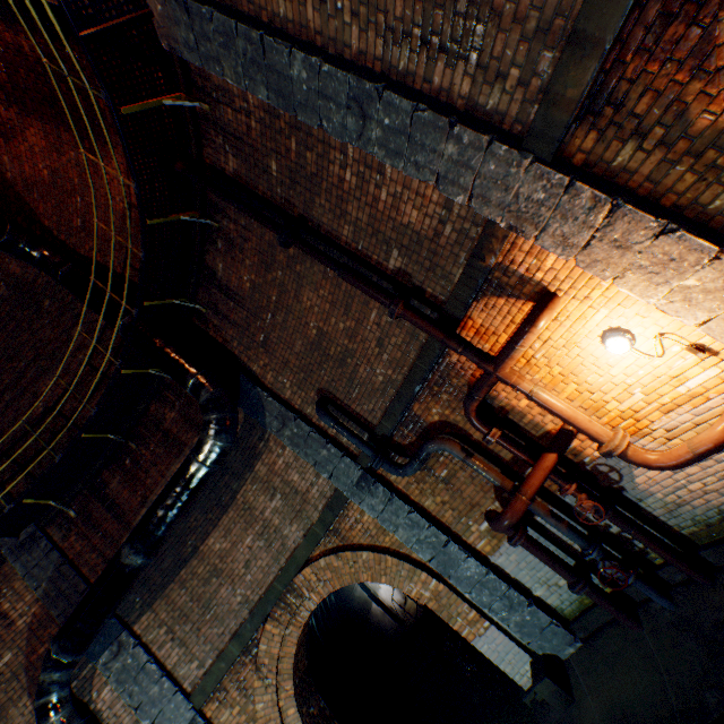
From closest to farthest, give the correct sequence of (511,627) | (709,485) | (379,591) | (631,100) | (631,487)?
1. (631,100)
2. (709,485)
3. (631,487)
4. (511,627)
5. (379,591)

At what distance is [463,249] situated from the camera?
13.9 feet

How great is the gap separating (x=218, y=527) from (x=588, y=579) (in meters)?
6.80

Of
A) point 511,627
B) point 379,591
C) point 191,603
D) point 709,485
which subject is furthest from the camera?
point 379,591

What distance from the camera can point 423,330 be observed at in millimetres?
4766

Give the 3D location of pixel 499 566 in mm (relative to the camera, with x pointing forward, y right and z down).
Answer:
(6094, 2314, 3437)

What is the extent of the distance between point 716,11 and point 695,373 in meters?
2.89

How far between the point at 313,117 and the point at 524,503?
17.2 feet

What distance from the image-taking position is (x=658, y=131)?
2523 mm

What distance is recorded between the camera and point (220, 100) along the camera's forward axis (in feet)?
16.6

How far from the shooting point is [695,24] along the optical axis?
206 cm

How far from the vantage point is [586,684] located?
5305mm

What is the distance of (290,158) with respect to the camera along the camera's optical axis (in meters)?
4.94

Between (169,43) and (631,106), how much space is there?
539 centimetres

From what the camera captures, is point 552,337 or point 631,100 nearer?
point 631,100

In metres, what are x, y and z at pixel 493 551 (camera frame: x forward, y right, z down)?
(6.09, 2.22, 3.19)

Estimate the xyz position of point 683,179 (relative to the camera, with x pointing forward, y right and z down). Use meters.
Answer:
(2.63, 2.34, -1.33)

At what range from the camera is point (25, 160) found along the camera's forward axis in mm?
7309

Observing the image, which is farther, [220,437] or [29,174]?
[29,174]

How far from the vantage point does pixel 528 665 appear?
19.7ft

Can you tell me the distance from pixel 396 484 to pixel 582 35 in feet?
20.1

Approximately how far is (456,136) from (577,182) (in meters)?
1.11

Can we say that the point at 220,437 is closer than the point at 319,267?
No
